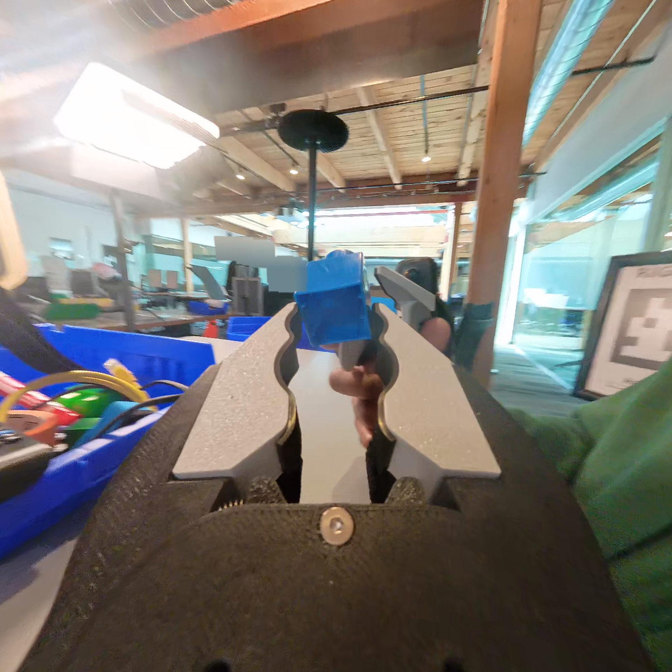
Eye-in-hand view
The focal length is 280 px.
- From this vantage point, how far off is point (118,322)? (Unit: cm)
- approximately 187.8 centimeters
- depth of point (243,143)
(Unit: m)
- approximately 4.736 meters
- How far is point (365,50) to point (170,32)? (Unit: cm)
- approximately 156.6 centimeters
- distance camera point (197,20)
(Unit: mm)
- approximately 2063 millimeters
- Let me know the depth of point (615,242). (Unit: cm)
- approximately 275.0 centimeters
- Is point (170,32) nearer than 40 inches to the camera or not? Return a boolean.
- false
